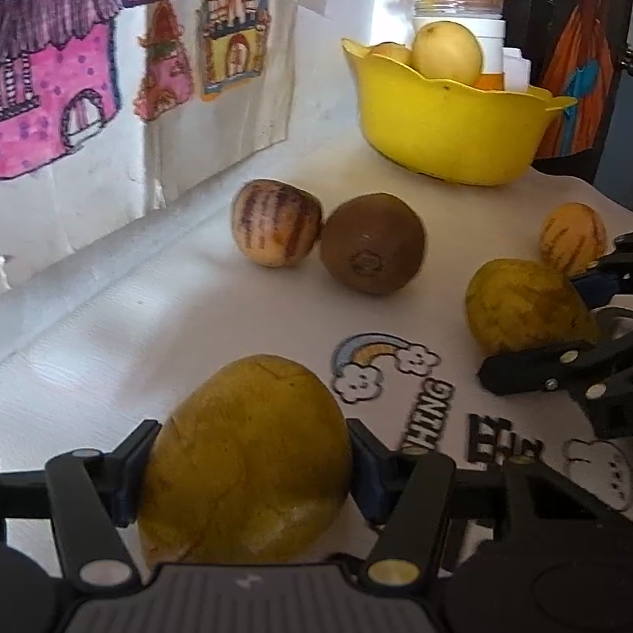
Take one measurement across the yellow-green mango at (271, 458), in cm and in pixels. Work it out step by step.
Physical size ≈ 5.0 cm
Edge pixels: (148, 463), (349, 456)
Size in pixels = √((349 - 148)² + (463 - 456)²) = 201 px
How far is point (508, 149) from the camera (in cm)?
35.0
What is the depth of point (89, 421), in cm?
17.3
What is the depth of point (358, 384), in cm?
20.1
